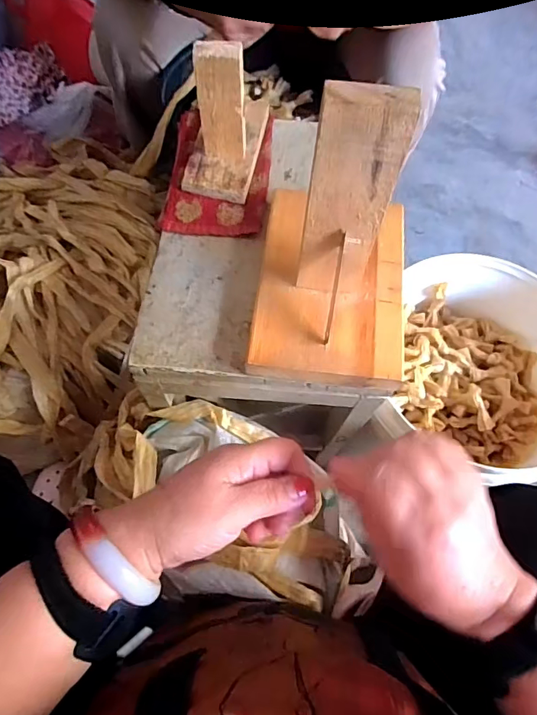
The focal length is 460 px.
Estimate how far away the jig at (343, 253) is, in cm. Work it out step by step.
Opposite edges: (352, 82), (321, 382)
Actual span ≈ 23.8 cm
Apparent span = √((352 - 321)² + (382 - 82)²) = 302 px
Depth = focal length · actual span / apparent span = 460 · 23.8 / 302 = 36.3 cm
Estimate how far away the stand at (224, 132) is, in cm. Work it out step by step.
Opposite edges: (235, 42), (220, 200)
Actual span ≈ 16.5 cm
Apparent span = √((235 - 220)² + (200 - 42)²) = 159 px
Depth = focal length · actual span / apparent span = 460 · 16.5 / 159 = 47.7 cm
